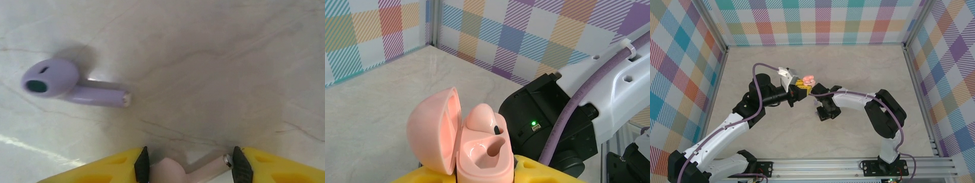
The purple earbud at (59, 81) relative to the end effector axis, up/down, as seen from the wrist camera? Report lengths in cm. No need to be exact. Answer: Up 4 centimetres.
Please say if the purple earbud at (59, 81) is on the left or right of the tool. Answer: Left.
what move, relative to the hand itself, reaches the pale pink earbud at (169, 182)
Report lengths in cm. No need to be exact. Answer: Left 1 centimetre, down 0 centimetres and back 1 centimetre.
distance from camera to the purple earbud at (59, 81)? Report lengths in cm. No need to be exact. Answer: 7 centimetres.
